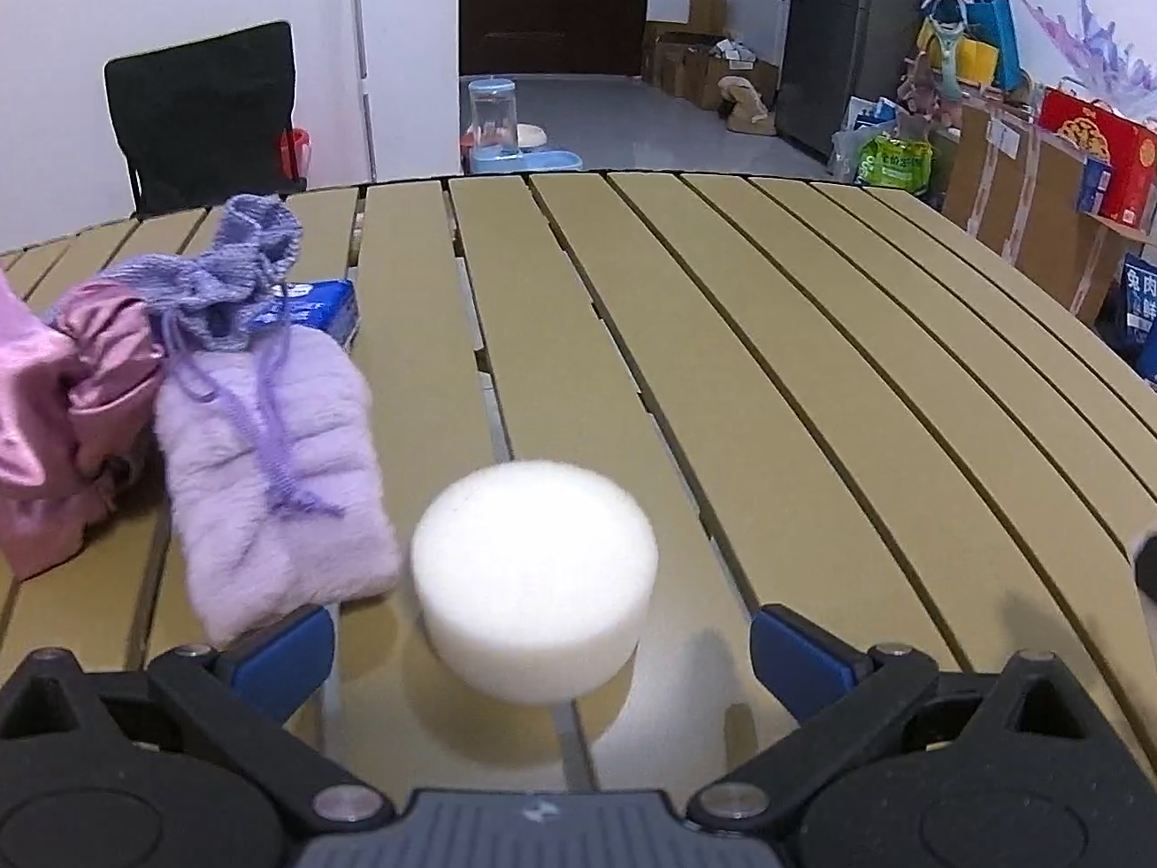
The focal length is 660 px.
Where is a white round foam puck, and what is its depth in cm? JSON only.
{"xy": [534, 577], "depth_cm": 15.0}
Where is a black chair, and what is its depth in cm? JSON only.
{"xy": [202, 115], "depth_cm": 94.5}
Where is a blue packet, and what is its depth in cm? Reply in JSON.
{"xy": [311, 304], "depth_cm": 25.2}
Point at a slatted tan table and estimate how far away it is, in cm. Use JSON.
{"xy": [769, 352], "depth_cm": 28.5}
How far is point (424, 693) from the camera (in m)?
0.16
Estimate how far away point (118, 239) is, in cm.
39.7
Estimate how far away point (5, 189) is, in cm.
125.2
